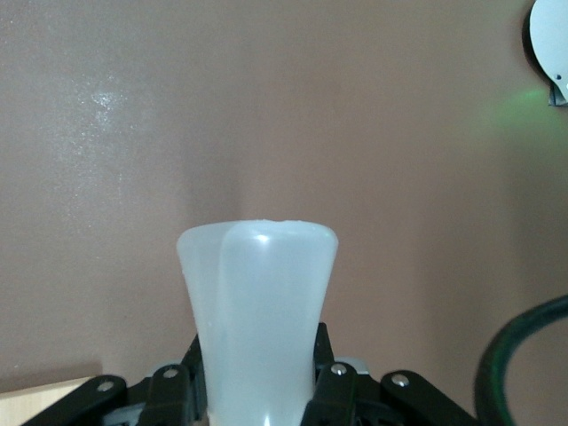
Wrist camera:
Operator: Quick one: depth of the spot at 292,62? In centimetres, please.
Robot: 35.4 cm.
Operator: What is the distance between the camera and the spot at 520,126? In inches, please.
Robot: 18.7 in.
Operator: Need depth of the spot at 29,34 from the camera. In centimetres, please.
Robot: 27.1 cm.
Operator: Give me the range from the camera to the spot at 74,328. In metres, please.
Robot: 0.267 m.
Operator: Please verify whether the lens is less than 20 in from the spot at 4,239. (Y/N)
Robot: Y.
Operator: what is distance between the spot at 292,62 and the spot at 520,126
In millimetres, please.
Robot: 344 mm.
